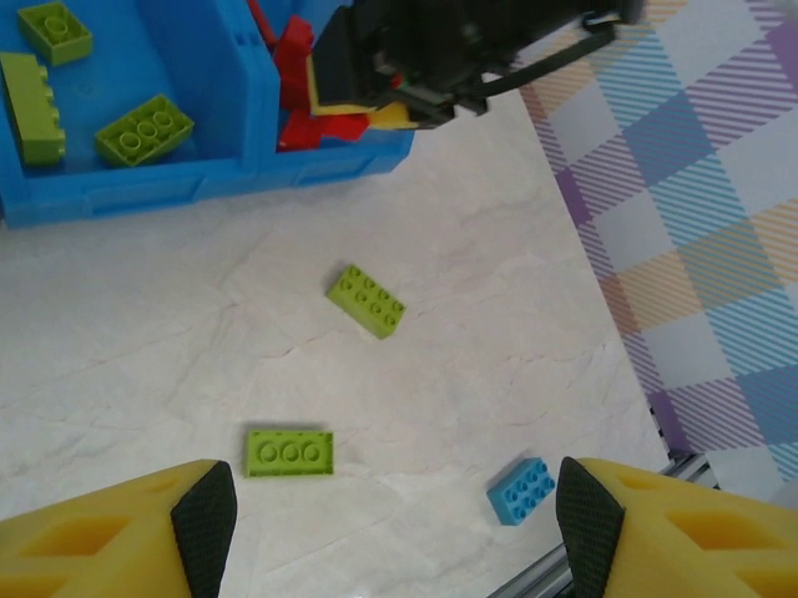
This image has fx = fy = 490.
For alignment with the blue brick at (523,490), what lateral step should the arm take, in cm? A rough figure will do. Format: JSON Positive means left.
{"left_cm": -12}
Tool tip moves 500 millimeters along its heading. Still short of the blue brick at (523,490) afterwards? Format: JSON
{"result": false}
